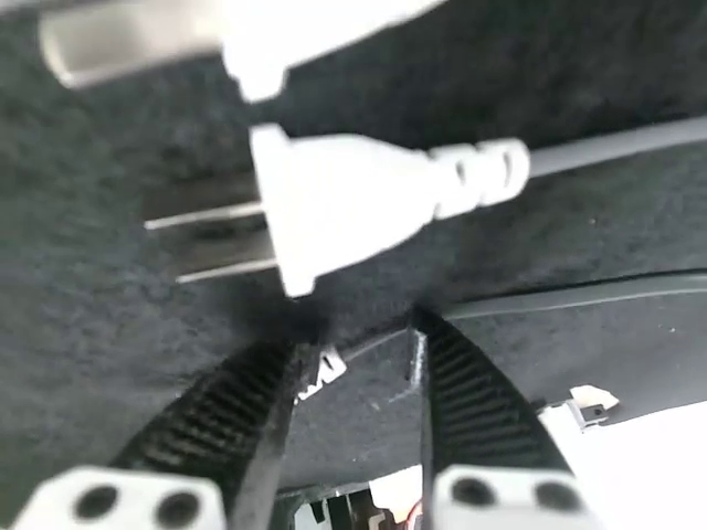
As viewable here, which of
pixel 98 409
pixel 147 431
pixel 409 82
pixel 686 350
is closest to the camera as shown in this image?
pixel 409 82

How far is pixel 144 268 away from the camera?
0.263ft

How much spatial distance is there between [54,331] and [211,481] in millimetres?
39

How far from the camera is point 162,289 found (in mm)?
86

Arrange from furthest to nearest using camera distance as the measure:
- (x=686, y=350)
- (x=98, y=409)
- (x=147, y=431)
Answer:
(x=686, y=350), (x=98, y=409), (x=147, y=431)

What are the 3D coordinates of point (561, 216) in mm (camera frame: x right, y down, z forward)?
(39, -10, 100)

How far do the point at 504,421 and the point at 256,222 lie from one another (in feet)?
0.189

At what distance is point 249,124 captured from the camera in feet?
0.205

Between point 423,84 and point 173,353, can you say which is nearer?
point 423,84

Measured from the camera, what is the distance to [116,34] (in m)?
0.049

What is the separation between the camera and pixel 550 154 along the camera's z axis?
80mm

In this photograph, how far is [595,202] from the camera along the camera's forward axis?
0.098 m

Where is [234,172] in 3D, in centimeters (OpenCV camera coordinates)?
(-1.8, -1.3, 6.8)

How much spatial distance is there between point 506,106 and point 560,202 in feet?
0.102

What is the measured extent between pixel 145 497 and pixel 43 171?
4.8 centimetres

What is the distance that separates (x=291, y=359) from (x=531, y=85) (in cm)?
7.4

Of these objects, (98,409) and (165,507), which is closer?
(165,507)

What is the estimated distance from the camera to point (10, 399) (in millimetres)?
102

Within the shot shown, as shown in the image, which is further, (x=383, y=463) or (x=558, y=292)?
(x=383, y=463)

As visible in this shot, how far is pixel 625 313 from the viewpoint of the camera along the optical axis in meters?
0.153

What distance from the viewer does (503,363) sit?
166 mm

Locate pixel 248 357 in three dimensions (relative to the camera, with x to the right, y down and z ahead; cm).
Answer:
(-2.6, 2.0, 10.9)

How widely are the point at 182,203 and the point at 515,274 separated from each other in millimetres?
77
